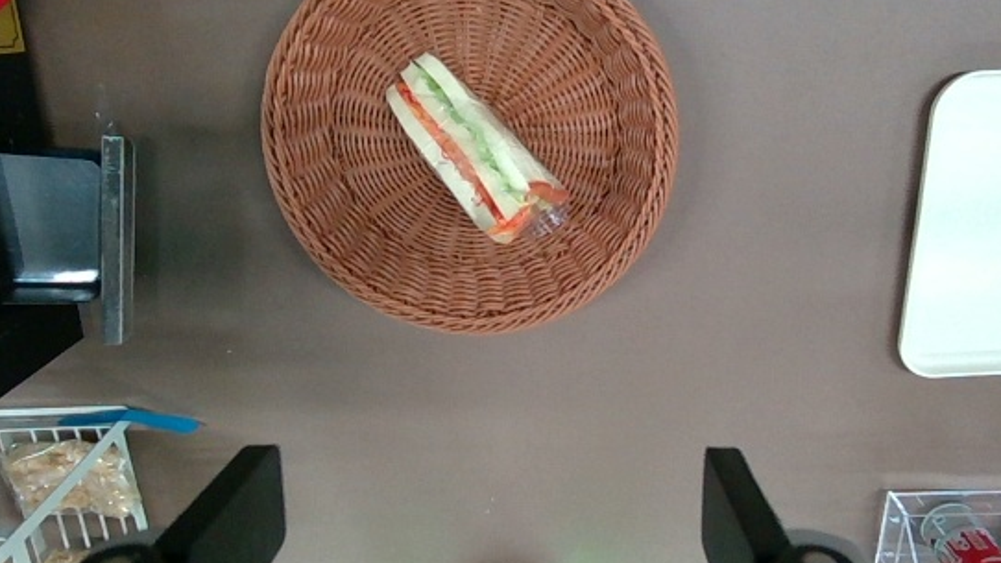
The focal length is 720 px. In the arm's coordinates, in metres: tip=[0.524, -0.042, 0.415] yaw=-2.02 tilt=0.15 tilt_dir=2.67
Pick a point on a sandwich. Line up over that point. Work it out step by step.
Sandwich: pixel (512, 196)
Going straight down, the gripper lands at: (532, 154)
Error right in the picture: about -0.011 m
Error up in the picture: about -0.018 m
Picture right, in the arm's axes = (cos(yaw), sin(yaw)) = (cos(-2.02), sin(-2.02)) = (-0.434, -0.901)
Picture up, in the arm's axes = (-sin(yaw), cos(yaw)) = (0.901, -0.434)
Move = error right * picture right + error up * picture up = -0.011 * (-0.434, -0.901) + (-0.018) * (0.901, -0.434) = (-0.011, 0.018) m
New position = tip + move = (0.524, -0.042) + (-0.011, 0.018) = (0.513, -0.024) m
Length of the move = sqrt((-0.011)^2 + 0.018^2) = 0.021 m
Already lined up (within 0.02 m)? 0.021 >= 0.02, so no
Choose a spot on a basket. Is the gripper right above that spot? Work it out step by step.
Basket: pixel (512, 8)
Going straight down, the gripper lands at: (532, 154)
Error right in the picture: about -0.014 m
Error up in the picture: about 0.093 m
Picture right, in the arm's axes = (cos(yaw), sin(yaw)) = (cos(-2.02), sin(-2.02)) = (-0.434, -0.901)
Picture up, in the arm's axes = (-sin(yaw), cos(yaw)) = (0.901, -0.434)
Move = error right * picture right + error up * picture up = -0.014 * (-0.434, -0.901) + 0.093 * (0.901, -0.434) = (0.090, -0.028) m
New position = tip + move = (0.524, -0.042) + (0.090, -0.028) = (0.614, -0.070) m
Length of the move = sqrt(0.090^2 + (-0.028)^2) = 0.094 m
Lined up (within 0.02 m)? 0.094 >= 0.02, so no
